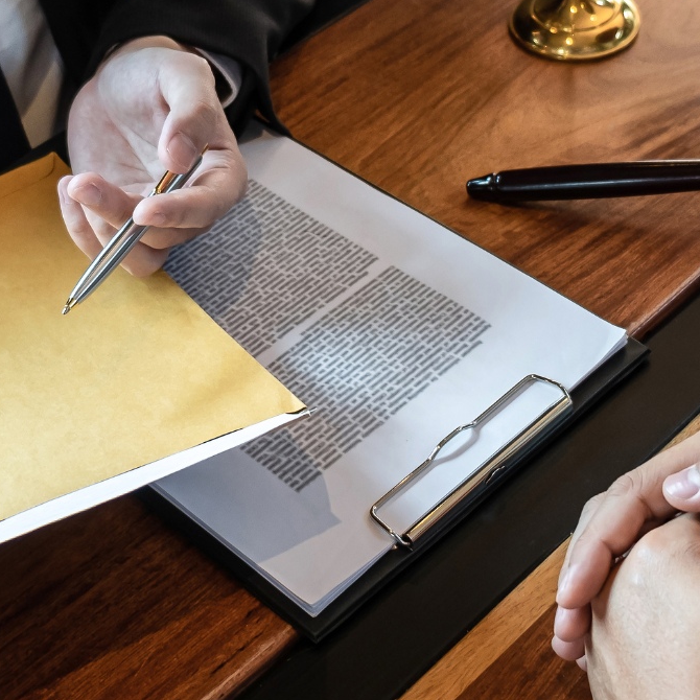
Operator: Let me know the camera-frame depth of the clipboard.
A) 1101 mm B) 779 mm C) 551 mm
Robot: B
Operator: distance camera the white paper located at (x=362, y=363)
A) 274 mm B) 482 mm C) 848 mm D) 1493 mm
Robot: C
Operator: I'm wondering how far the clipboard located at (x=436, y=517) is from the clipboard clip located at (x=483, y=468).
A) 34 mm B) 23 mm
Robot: A
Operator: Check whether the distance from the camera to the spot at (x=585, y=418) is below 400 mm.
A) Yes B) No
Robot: B
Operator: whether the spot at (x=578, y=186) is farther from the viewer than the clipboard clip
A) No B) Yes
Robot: B
